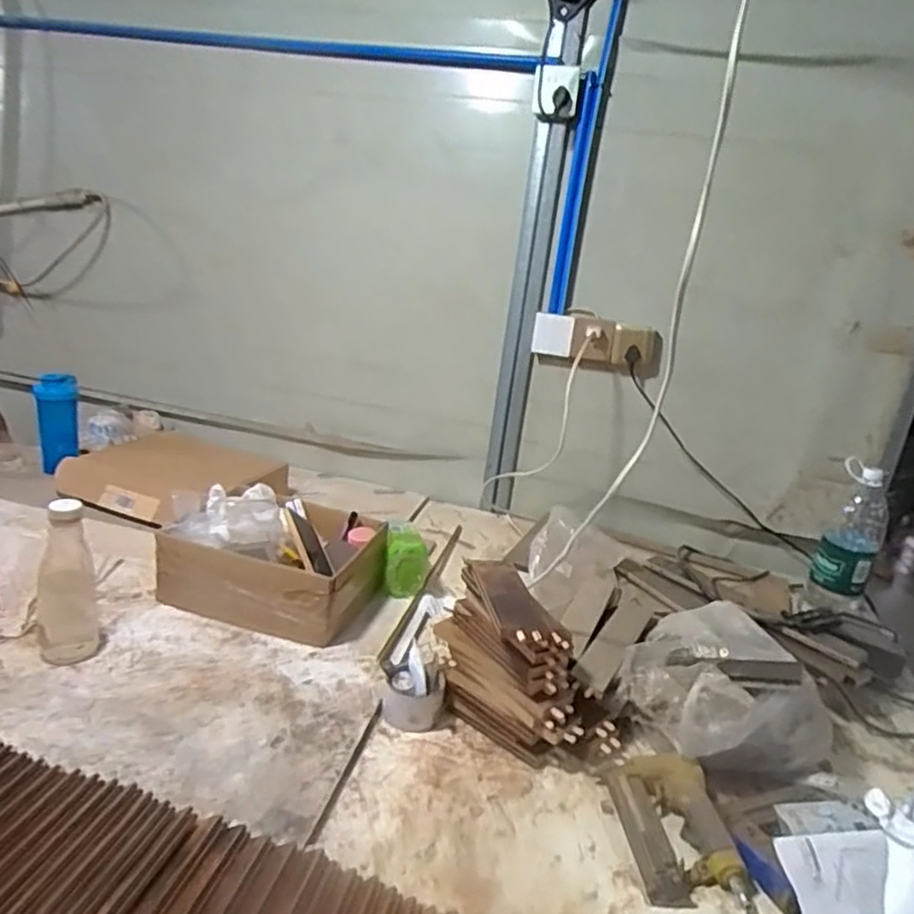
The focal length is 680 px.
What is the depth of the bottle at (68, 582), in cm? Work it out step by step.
Opposite edges: (55, 499), (74, 664)
True size ≈ 22.7 cm
Size in the image = √((74 - 55)² + (664 - 499)²) = 166 px
Distance from the camera = focal length · true size / size in the image = 680 · 22.7 / 166 = 93.0 cm
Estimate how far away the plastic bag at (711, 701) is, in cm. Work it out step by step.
Opposite edges: (657, 621), (810, 774)
True size ≈ 30.7 cm
Size in the image = √((810 - 657)² + (774 - 621)²) = 216 px
Distance from the camera = focal length · true size / size in the image = 680 · 30.7 / 216 = 96.6 cm
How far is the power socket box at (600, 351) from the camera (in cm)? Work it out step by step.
Opposite edges: (533, 330), (661, 355)
True size ≈ 28.5 cm
Size in the image = √((661 - 533)² + (355 - 330)²) = 130 px
Distance from the camera = focal length · true size / size in the image = 680 · 28.5 / 130 = 149.1 cm
